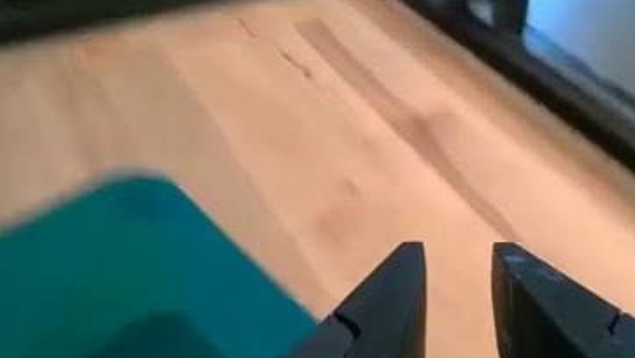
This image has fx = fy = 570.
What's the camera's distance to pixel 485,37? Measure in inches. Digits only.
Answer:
15.0
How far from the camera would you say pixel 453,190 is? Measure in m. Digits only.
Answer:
0.294
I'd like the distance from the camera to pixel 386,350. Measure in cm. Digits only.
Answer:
6.5
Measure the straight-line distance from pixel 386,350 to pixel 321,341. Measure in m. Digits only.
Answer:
0.008
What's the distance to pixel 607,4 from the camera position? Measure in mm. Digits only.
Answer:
2243
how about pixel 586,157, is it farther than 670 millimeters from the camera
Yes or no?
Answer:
no
